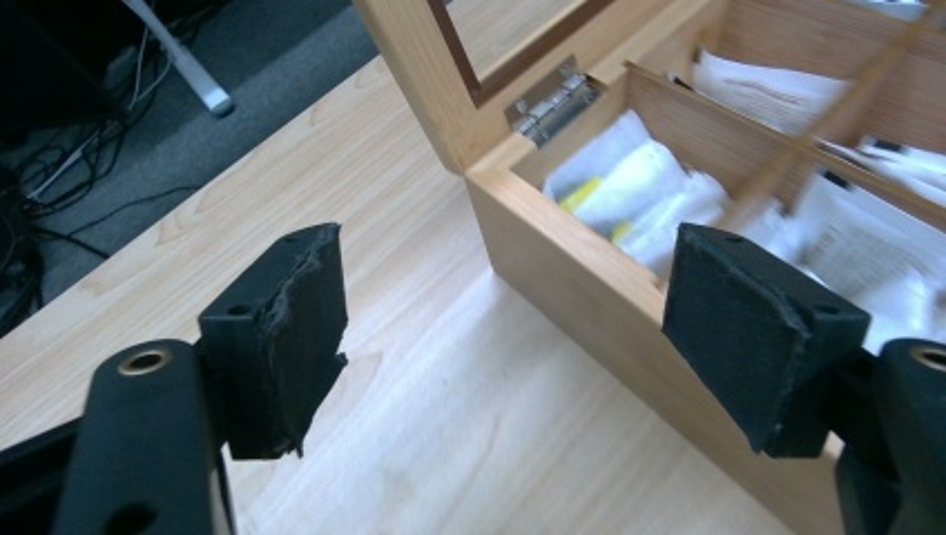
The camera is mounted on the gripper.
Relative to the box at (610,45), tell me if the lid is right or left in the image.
left
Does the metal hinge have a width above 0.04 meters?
no
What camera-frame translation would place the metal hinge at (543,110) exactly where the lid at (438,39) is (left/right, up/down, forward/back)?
0.038 meters left, 0.013 meters up, 0.031 meters back
